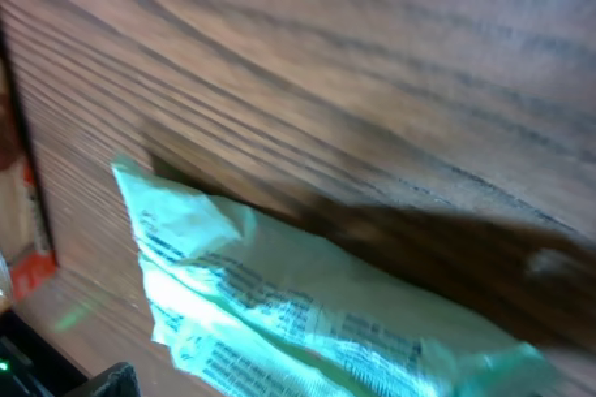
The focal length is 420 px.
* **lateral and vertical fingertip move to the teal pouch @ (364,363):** right by 1.4 centimeters, up by 0.8 centimeters
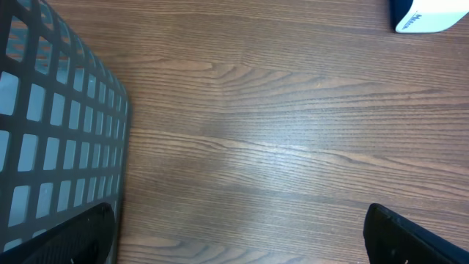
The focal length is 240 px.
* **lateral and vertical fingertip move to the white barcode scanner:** right by 27.8 centimeters, up by 7.4 centimeters
